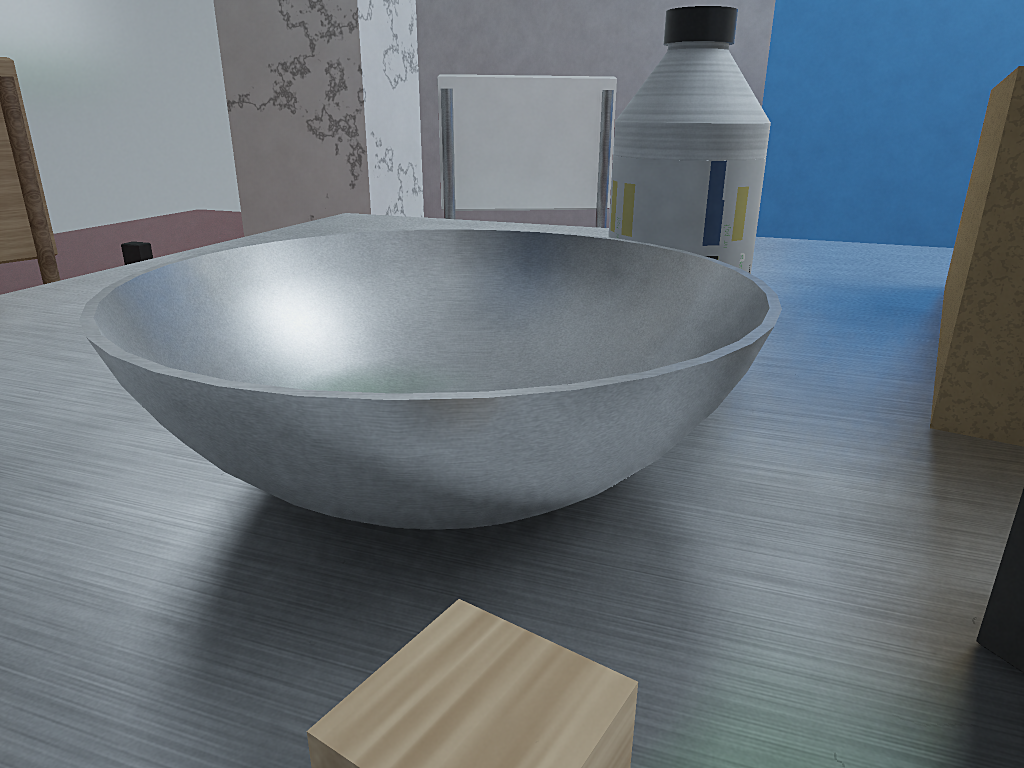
How much extra depth does pixel 45,340 have over the bottle at 692,146?
5.3 cm

Work out how far the bowl at 433,343 is from the camera's viewpoint.
28.7 cm

Please identify which of pixel 438,371 and pixel 526,669 is nearest the camera.
pixel 526,669

